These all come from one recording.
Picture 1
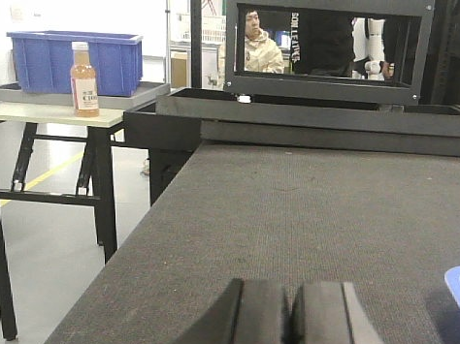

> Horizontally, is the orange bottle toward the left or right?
left
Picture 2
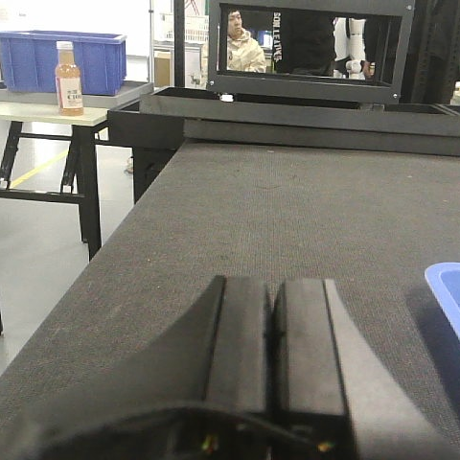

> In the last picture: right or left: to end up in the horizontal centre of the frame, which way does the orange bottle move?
right
